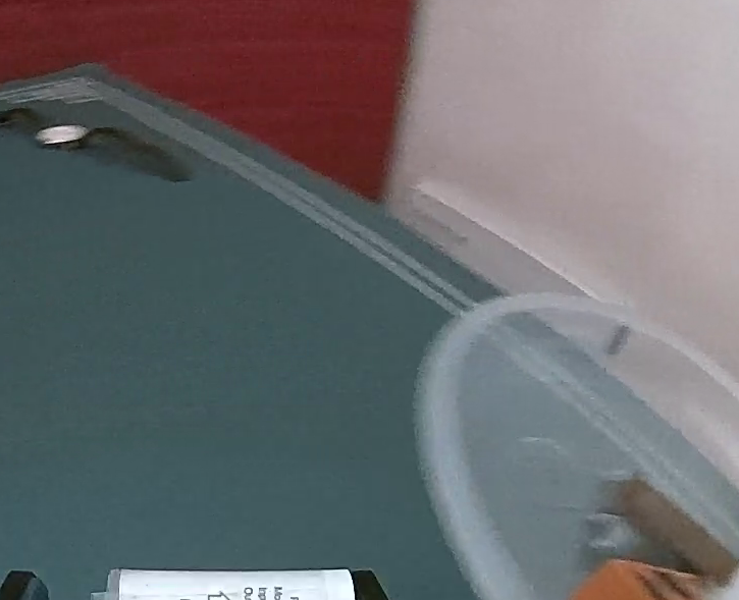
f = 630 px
From the viewpoint of this shot, is the spot at (204, 510) under 9.5 cm away?
no

The spot at (34, 201) — depth? Answer in cm.
33.1

Find the depth of the spot at (710, 300). Answer in cm.
75.1

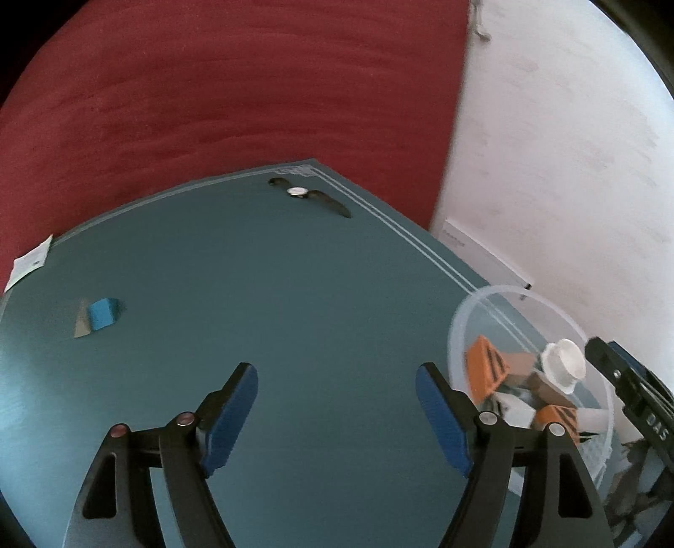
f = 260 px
From the viewpoint of this shot, is the spot at (227, 292) under 10 cm away?
no

The spot at (289, 82) — depth? Answer in cm.
38.8

Find the depth of the spot at (526, 294). Answer in cm.
24.2

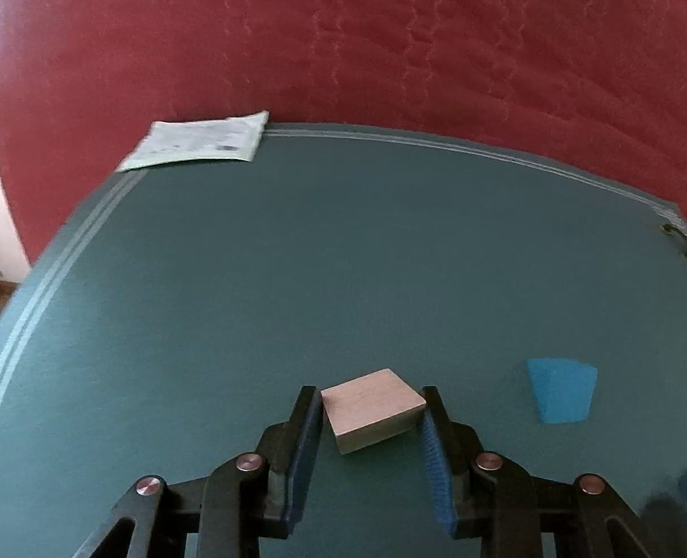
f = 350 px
From the viewpoint of this shot, is the spot at (320, 359) under 30 cm away?
yes

The spot at (604, 223) — depth? Answer in cm.
27.4

Find the depth of the spot at (437, 32). Answer in cm.
29.3

